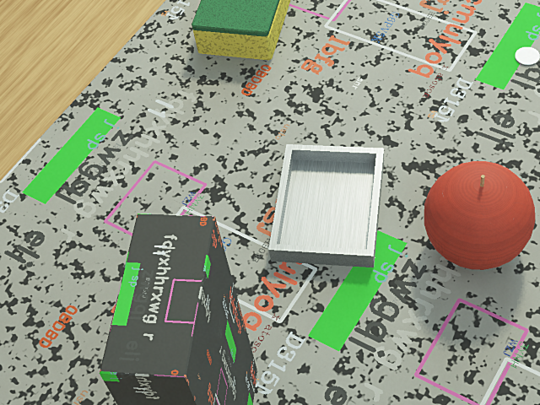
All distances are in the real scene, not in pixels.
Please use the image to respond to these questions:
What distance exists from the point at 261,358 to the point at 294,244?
94 mm

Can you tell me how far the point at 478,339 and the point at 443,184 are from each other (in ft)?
0.358

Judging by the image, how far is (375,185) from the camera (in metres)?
0.736

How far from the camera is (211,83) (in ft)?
2.747

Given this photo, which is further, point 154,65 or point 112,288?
point 154,65

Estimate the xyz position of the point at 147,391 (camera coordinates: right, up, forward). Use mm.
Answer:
(-61, -94, 487)

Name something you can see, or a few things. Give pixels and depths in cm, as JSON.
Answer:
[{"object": "box", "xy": [178, 320], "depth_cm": 48.7}, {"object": "tray", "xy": [327, 206], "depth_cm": 74.6}]

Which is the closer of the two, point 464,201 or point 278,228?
point 464,201

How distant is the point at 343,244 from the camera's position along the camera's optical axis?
0.724 m

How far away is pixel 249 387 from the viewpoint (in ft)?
2.111

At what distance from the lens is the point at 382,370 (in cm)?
66.5

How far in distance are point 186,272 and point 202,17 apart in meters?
0.385

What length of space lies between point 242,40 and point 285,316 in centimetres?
25.9

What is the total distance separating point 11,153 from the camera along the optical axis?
1734 millimetres

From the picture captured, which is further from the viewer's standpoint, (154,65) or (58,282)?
(154,65)

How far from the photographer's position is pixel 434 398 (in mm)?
649

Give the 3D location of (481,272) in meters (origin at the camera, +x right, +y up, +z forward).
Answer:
(0.151, -0.050, 0.701)

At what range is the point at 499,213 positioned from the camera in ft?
2.134
